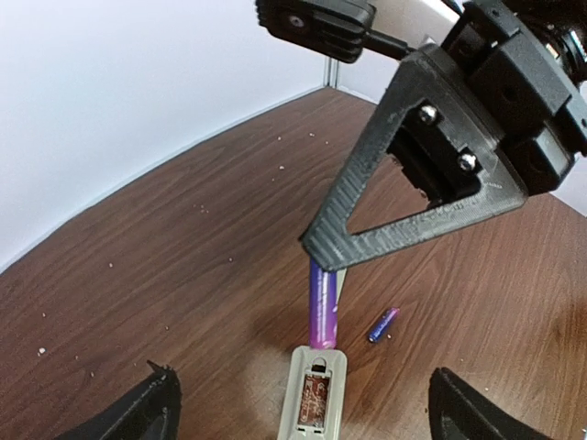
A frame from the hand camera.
Depth reading at the spot at 220,344?
A: 79.7 inches
B: 10.8 inches
C: 21.1 inches
D: 41.0 inches
B
Depth reading at the spot at 64,396?
A: 2.5 inches
B: 4.6 inches
C: 8.5 inches
D: 15.7 inches
C
Depth reading at the spot at 483,26?
A: 2.8 inches
B: 1.8 inches
A
Depth reading at the spot at 493,141?
A: 2.4 inches
B: 3.5 inches
B
Depth reading at the spot at 120,364?
A: 3.7 inches
B: 9.8 inches
C: 6.0 inches
B
Depth reading at the spot at 182,75?
A: 7.4 inches
B: 17.2 inches
C: 11.3 inches
D: 4.9 inches
B
